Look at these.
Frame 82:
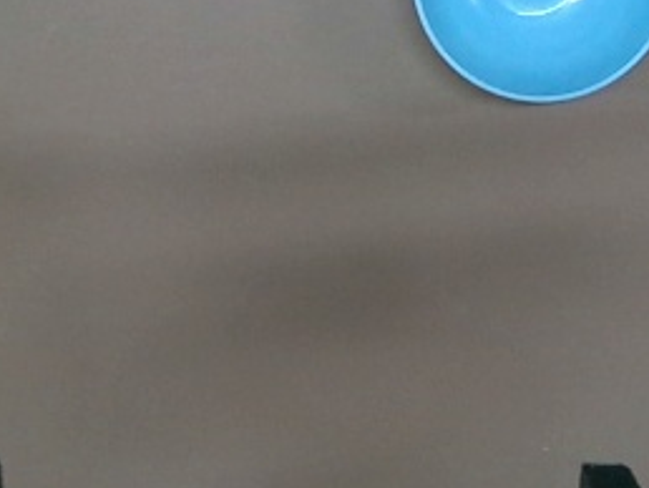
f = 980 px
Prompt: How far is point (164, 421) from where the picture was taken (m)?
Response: 0.632 meters

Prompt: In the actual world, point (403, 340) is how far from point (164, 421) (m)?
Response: 0.159 meters

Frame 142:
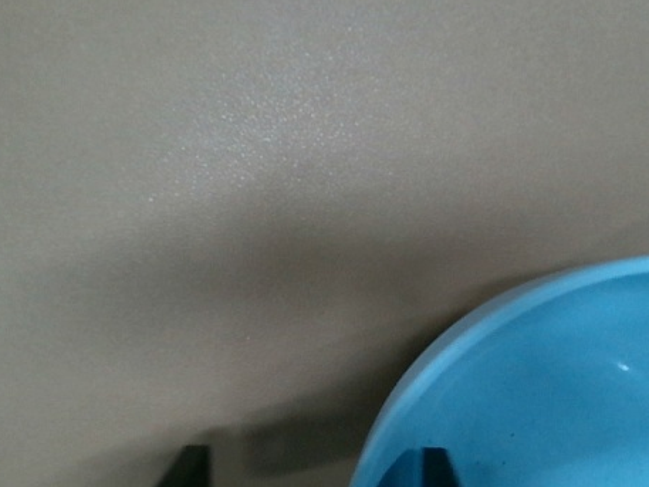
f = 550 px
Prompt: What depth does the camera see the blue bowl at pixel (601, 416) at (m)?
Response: 0.145 meters

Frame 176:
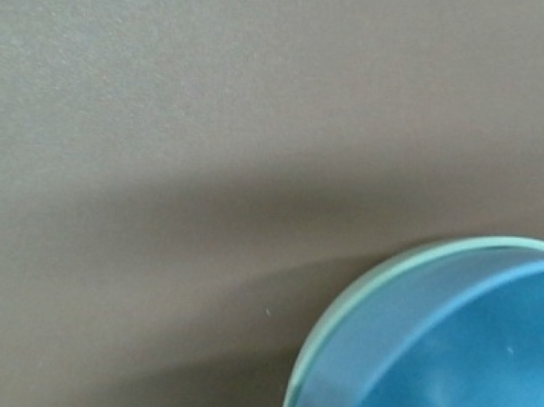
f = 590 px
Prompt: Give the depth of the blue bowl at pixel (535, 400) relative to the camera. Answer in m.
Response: 0.220 meters

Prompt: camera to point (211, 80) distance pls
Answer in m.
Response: 0.213 meters

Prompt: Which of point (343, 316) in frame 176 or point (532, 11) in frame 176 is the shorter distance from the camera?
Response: point (343, 316) in frame 176

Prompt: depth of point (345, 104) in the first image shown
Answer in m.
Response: 0.558 meters

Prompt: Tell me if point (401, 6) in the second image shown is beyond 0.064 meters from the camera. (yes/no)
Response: yes

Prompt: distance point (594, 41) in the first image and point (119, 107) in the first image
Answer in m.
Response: 0.273 meters

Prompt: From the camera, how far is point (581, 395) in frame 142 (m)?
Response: 0.144 meters

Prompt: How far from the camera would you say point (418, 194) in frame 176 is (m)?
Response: 0.227 meters

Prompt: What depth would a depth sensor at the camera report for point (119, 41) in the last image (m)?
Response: 0.209 meters

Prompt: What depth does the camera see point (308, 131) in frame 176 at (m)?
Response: 0.219 meters

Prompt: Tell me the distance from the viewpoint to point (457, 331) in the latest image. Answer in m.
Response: 0.225 meters

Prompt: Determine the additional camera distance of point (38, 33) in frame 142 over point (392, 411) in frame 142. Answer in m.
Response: 0.027 meters

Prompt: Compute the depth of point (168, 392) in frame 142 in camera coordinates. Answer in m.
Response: 0.155 meters

